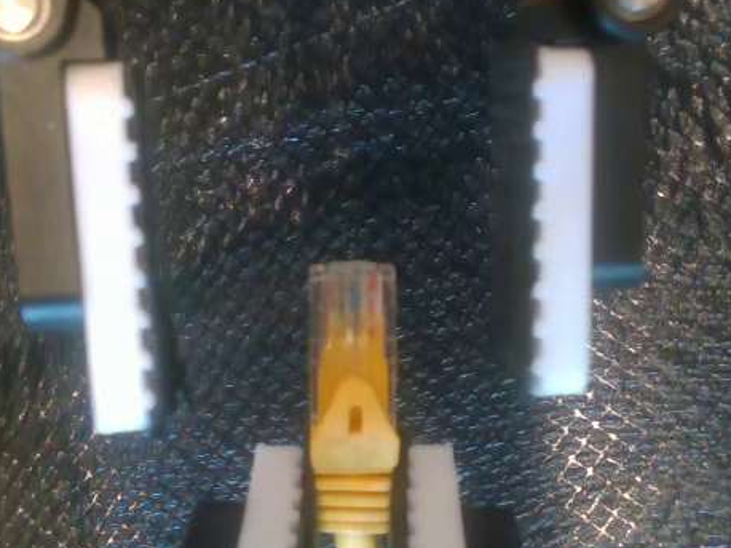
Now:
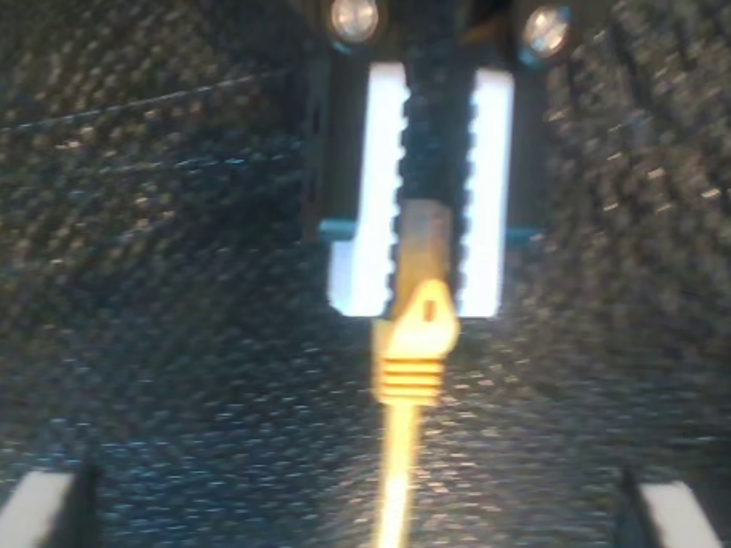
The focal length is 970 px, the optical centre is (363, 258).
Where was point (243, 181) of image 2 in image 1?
[305, 158]
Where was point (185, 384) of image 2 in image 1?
[270, 386]
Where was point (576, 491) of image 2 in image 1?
[724, 469]
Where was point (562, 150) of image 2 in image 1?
[669, 74]
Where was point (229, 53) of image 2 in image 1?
[272, 17]
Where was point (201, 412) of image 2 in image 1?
[292, 415]
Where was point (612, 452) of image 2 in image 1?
out of view
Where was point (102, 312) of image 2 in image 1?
[175, 317]
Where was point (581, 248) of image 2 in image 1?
[703, 187]
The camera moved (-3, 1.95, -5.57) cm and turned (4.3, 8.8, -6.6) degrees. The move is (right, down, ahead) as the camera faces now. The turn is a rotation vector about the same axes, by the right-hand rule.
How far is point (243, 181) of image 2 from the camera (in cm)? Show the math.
Same point in image 1: (305, 158)
Lens distortion: small
Without the rotation = (305, 158) rotated by (-4.3, -8.8, 6.6) degrees = (162, 215)
Shift in x = 162 − 243 = -81 px
Pixels from centre = 162 − 363 = -201 px
Depth = (focal length × move right − pixels from centre × move ahead) ÷ shift = (970 × (-3) − (-201) × (-5.57)) ÷ (-81) = (-2910 − 1119.57) ÷ (-81) = -4029.57 ÷ (-81) = 49.7 cm
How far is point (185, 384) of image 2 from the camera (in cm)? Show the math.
Same point in image 1: (270, 386)
Lens distortion: small
Without the rotation = (270, 386) rotated by (-4.3, -8.8, 6.6) degrees = (95, 445)
Shift in x = 95 − 185 = -90 px
Pixels from centre = 95 − 363 = -268 px
Depth = (focal length × move right − pixels from centre × move ahead) ÷ shift = (970 × (-3) − (-268) × (-5.57)) ÷ (-90) = (-2910 − 1492.76) ÷ (-90) = -4402.76 ÷ (-90) = 48.9 cm
